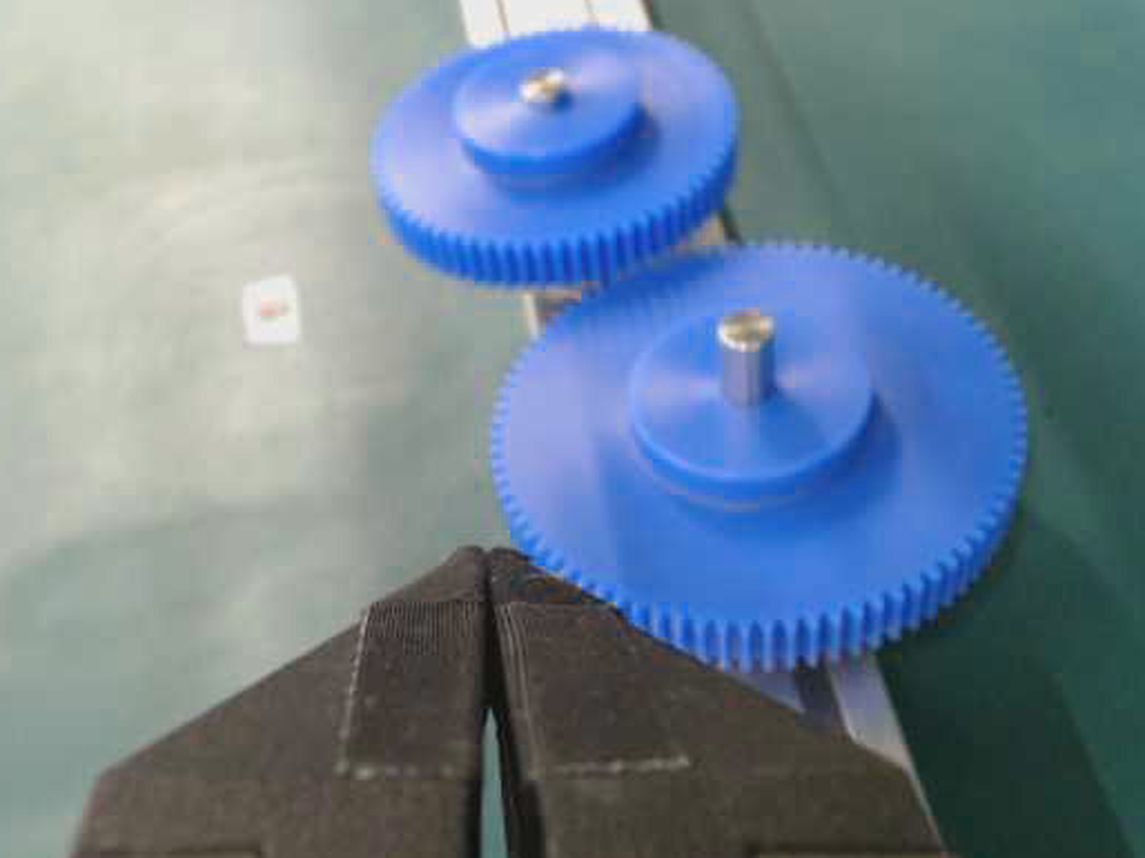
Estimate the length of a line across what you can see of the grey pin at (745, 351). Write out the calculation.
True size ≈ 2.1 cm
Edges: (745, 310), (745, 406)
Size in pixels = 406 - 310 = 96 px
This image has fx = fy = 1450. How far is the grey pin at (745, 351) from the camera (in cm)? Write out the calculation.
Distance from the camera = focal length × true size / size in pixels = 1450 × 2.1 / 96 = 31.7 cm
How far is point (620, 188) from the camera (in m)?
0.348
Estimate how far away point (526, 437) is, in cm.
34.3
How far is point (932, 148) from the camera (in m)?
0.455
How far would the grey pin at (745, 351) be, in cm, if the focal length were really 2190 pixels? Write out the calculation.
Distance from the camera = focal length × true size / size in pixels = 2190 × 2.1 / 96 = 47.9 cm
